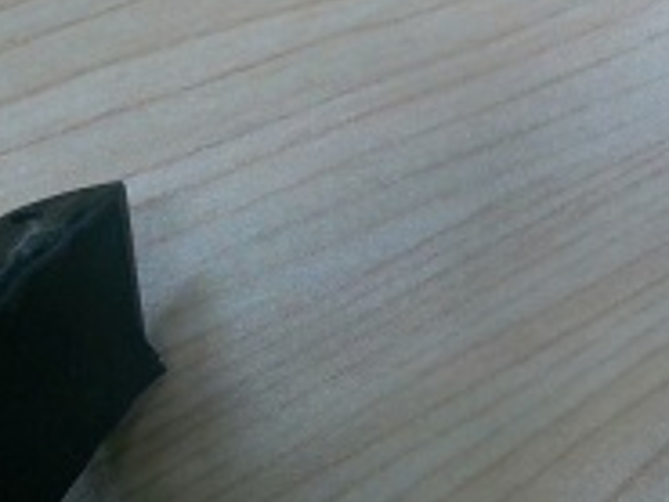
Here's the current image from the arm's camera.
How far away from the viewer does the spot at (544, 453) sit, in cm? 9cm
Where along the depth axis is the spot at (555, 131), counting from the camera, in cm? 11cm
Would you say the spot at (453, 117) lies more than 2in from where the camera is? yes
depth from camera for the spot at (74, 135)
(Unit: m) 0.12m
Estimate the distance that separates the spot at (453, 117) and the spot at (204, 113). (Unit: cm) 4cm
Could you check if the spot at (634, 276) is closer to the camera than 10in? yes
